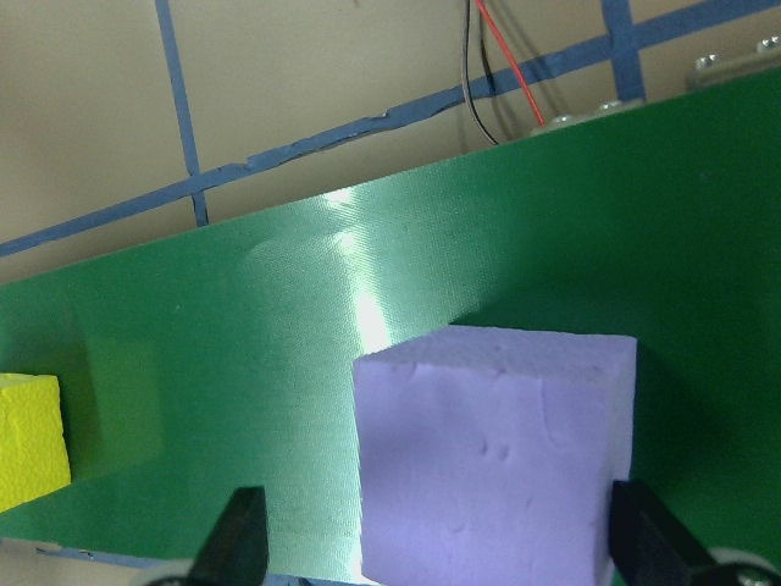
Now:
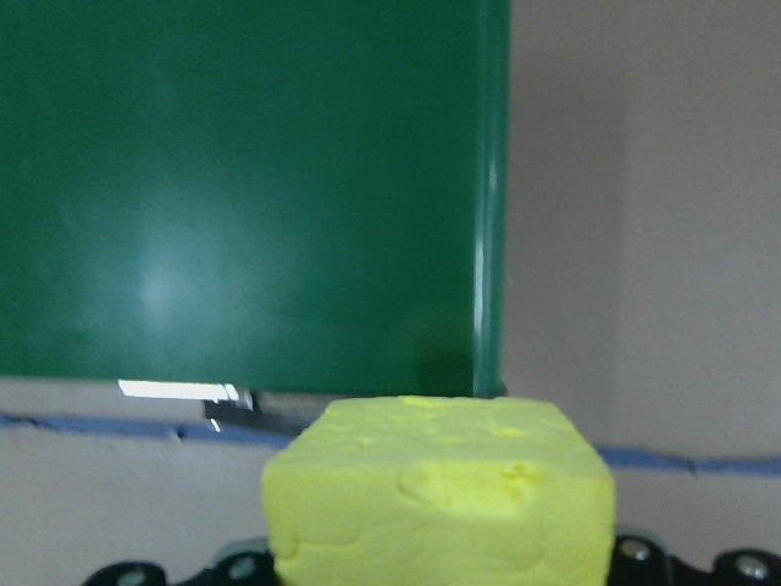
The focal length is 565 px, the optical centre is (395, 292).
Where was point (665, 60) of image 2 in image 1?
out of view
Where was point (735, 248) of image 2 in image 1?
out of view
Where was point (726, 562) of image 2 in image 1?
on the gripper
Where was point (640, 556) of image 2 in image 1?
on the gripper
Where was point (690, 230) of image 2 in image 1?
out of view
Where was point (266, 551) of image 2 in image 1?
on the gripper
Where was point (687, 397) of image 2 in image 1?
out of view
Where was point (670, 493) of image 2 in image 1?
out of view
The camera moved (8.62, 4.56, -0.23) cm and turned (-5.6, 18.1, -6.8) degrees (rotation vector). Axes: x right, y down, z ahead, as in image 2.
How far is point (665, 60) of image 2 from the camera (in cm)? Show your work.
Match in image 1: out of view, so can't triangulate
Estimated depth ~ 21.6 cm
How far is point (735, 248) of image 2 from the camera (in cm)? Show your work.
Match in image 1: out of view, so can't triangulate
Estimated depth ~ 22.4 cm
